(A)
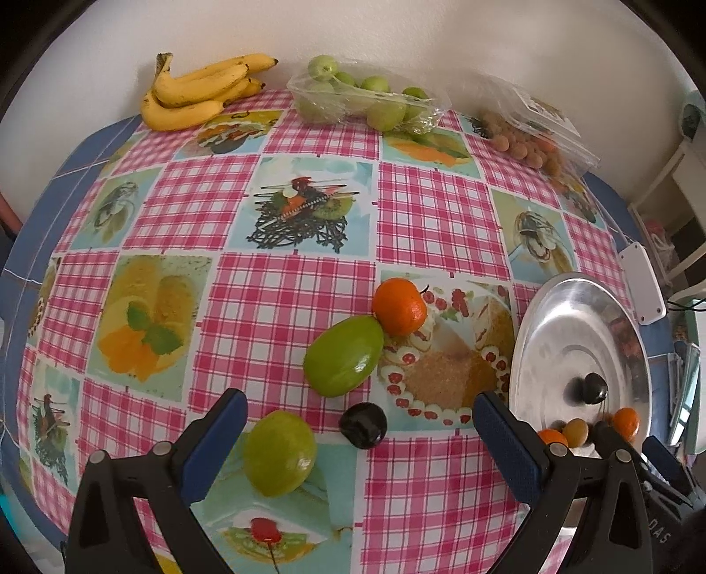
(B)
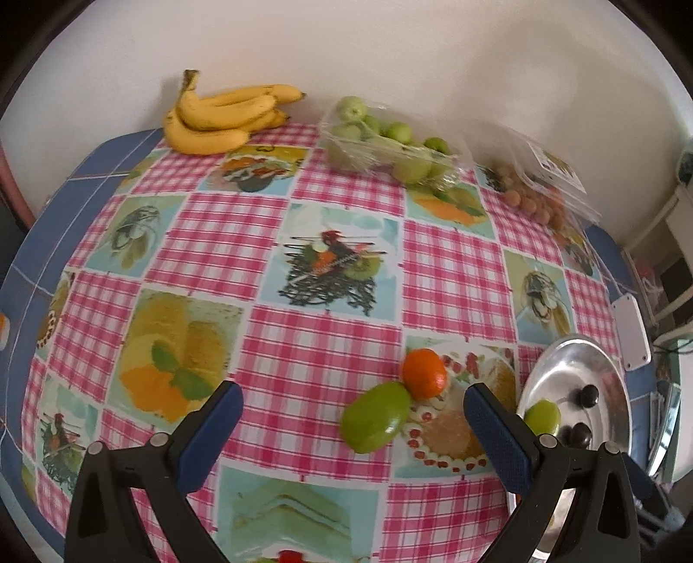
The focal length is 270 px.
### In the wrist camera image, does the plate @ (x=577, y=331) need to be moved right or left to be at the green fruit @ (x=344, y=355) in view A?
Left.

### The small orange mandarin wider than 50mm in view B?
No.

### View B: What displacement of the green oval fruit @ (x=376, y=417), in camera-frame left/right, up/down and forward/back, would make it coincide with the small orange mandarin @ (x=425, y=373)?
Right 34mm / up 22mm / forward 16mm.

